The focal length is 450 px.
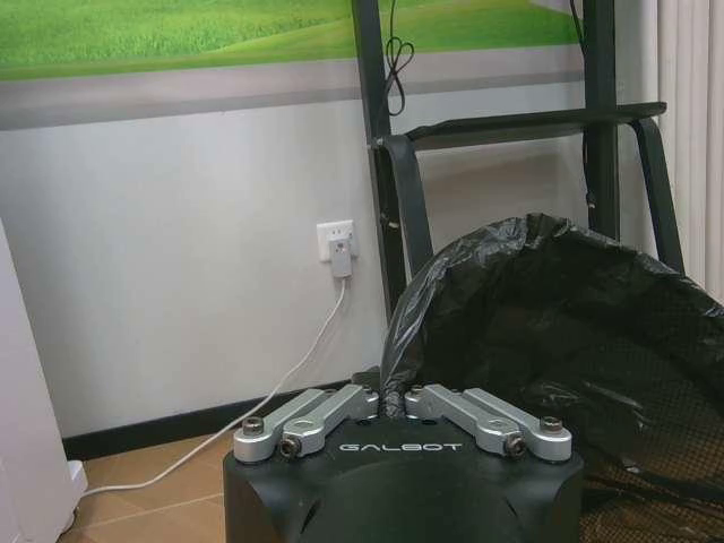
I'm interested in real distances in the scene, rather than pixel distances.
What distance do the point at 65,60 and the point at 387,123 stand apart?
61.7 centimetres

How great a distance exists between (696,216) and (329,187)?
0.854m

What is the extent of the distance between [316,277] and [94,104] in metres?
0.554

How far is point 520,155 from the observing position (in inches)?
41.80

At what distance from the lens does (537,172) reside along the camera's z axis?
1.080 metres

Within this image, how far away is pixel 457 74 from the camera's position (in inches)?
39.30

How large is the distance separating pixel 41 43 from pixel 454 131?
30.46 inches

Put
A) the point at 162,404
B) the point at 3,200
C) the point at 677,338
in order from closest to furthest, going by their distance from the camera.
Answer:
1. the point at 677,338
2. the point at 3,200
3. the point at 162,404

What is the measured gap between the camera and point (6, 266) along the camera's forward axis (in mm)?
628

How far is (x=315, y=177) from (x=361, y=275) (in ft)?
0.800

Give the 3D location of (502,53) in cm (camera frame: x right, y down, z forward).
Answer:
(32.1, -52.1, 101.3)

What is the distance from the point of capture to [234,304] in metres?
0.976

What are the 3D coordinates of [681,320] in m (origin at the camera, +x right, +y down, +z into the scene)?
(0.183, 0.023, 0.253)

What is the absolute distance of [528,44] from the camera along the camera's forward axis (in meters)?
1.023

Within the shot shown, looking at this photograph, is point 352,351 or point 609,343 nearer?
point 609,343

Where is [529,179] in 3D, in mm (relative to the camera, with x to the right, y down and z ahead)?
(406, -245, 1078)

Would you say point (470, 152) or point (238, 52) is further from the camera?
point (470, 152)

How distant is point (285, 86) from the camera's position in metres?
0.922

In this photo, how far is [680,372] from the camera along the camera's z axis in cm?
26.0

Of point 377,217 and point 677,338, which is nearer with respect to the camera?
point 677,338

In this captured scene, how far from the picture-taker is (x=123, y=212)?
89.5 centimetres

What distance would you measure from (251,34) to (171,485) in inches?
35.37

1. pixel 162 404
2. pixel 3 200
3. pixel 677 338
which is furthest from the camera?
pixel 162 404
